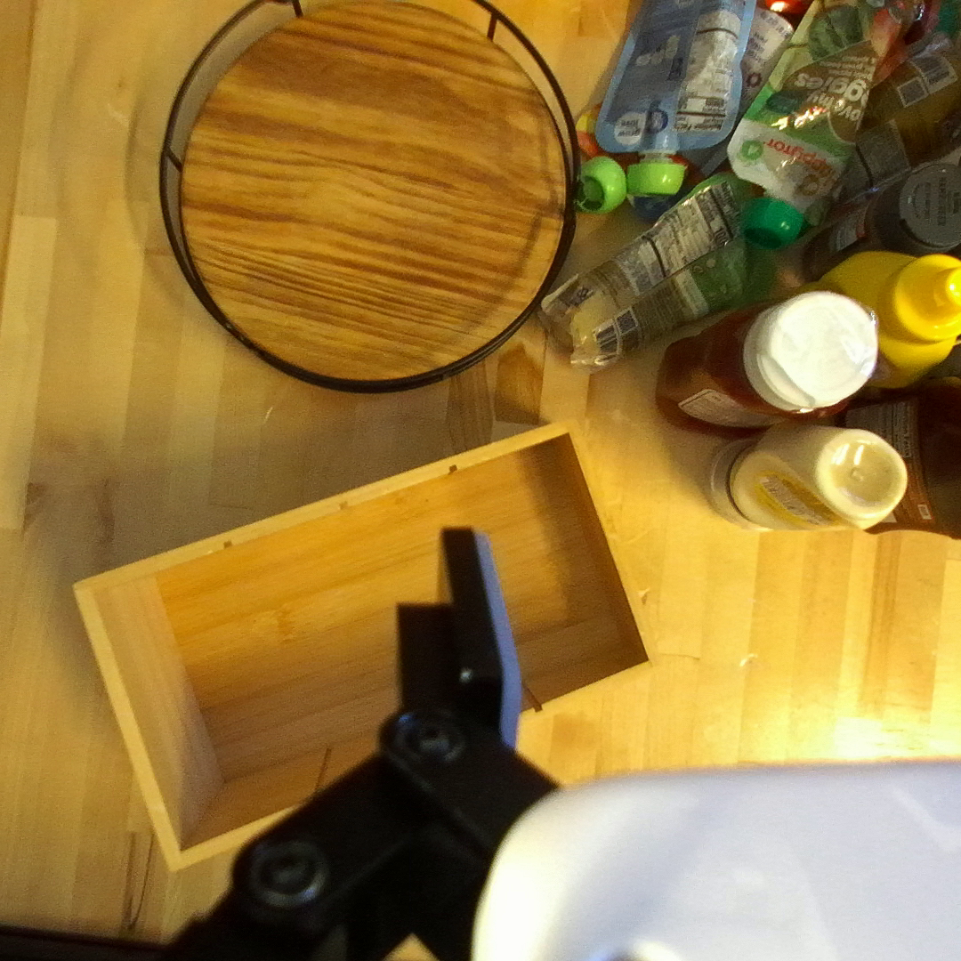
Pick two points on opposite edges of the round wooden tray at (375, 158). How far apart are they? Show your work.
Physical size ≈ 22.8 cm
Edges: (220, 80), (527, 310)
Apparent size = √((527 - 220)² + (310 - 80)²) = 384 px
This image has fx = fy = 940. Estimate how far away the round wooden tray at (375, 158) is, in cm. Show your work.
Depth = focal length × physical size / apparent size = 940 × 22.8 / 384 = 55.8 cm
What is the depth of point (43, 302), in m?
0.580
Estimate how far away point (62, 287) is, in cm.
58.0
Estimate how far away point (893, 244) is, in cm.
47.1
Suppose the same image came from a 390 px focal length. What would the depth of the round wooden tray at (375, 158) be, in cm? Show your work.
Depth = focal length × physical size / apparent size = 390 × 22.8 / 384 = 23.2 cm
